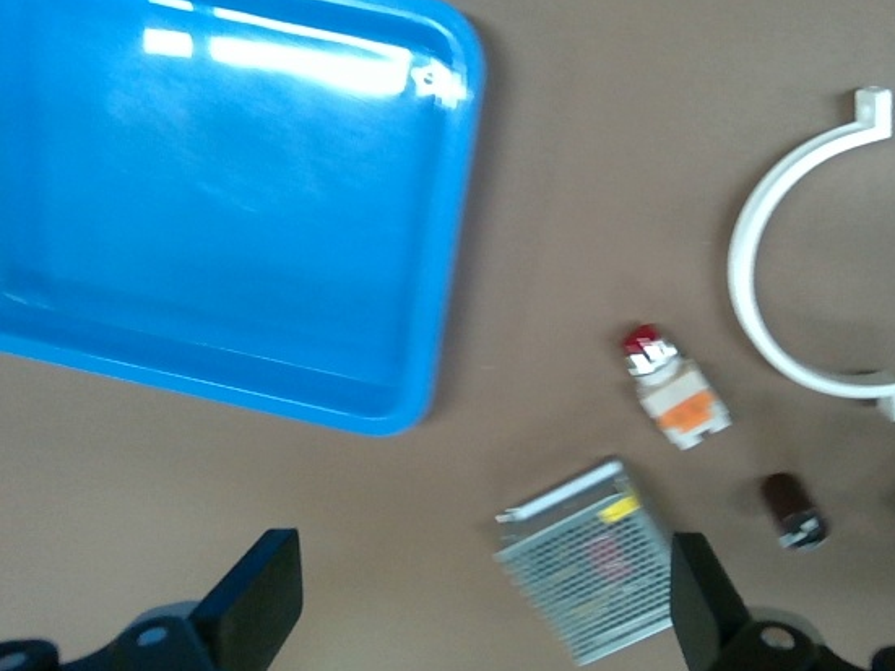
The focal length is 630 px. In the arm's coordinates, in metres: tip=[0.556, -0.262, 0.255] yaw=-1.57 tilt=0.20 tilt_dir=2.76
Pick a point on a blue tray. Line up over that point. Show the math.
Blue tray: at (236, 135)
Going straight down, the gripper lands at: (537, 320)
Error right in the image ~ -0.184 m
Error up in the image ~ 0.120 m
Image right, in the arm's axes = (cos(yaw), sin(yaw)) = (cos(-1.57), sin(-1.57)) = (0.001, -1.000)
Image up, in the arm's axes = (-sin(yaw), cos(yaw)) = (1.000, 0.001)
Move = error right * image right + error up * image up = -0.184 * (0.001, -1.000) + 0.120 * (1.000, 0.001) = (0.120, 0.184) m
New position = tip + move = (0.556, -0.262) + (0.120, 0.184) = (0.676, -0.078) m
Distance to move = sqrt(0.120**2 + 0.184**2) = 0.220 m
Already lined up (within 0.02 m)? 0.220 >= 0.02, so no
